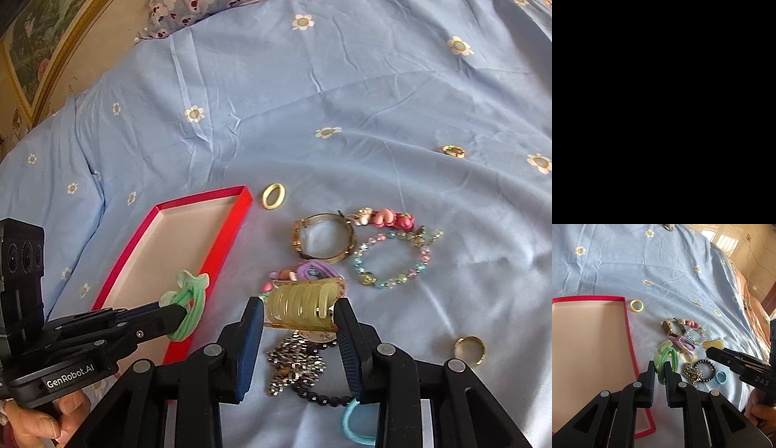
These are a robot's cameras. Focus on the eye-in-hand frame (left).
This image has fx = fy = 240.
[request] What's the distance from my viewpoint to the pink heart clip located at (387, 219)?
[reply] ~20.6 centimetres
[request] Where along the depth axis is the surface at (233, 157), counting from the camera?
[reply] ~47.3 centimetres
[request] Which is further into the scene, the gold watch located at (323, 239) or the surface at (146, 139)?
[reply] the surface at (146, 139)
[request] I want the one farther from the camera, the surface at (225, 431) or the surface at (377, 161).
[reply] the surface at (377, 161)
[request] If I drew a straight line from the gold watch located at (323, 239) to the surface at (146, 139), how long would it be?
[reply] ~60.1 centimetres
